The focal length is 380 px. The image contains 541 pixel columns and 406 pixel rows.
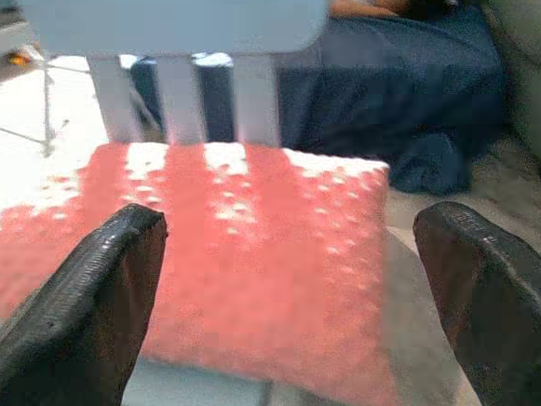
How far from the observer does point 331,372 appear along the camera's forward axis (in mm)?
256

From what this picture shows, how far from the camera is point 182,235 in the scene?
1.003 feet

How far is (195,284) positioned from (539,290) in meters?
0.243

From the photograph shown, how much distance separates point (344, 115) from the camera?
2.777 ft

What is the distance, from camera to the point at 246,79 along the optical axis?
0.382 meters

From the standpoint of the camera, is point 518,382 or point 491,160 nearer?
point 518,382

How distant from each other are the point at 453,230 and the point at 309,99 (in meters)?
0.783

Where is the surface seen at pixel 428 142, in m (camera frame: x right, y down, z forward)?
(0.347, -0.132, 0.829)

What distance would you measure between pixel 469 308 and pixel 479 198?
2.654ft

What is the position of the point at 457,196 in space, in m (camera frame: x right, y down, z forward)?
(0.393, -0.013, 0.795)

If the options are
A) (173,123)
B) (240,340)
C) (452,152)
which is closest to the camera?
(240,340)

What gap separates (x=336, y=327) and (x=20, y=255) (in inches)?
10.45

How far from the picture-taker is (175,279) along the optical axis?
11.13 inches

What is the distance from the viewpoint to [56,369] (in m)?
0.055

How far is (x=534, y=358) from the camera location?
6.2 centimetres

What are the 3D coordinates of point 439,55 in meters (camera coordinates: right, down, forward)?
(0.353, -0.309, 0.785)

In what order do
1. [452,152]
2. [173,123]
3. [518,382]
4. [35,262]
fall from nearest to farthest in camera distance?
[518,382], [35,262], [173,123], [452,152]

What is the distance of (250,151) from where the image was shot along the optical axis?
381mm

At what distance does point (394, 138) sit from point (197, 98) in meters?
0.571

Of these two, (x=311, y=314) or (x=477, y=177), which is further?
(x=477, y=177)

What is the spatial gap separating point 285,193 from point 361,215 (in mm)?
69

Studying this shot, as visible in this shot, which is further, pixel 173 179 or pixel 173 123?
pixel 173 123

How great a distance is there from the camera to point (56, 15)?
14.91 inches
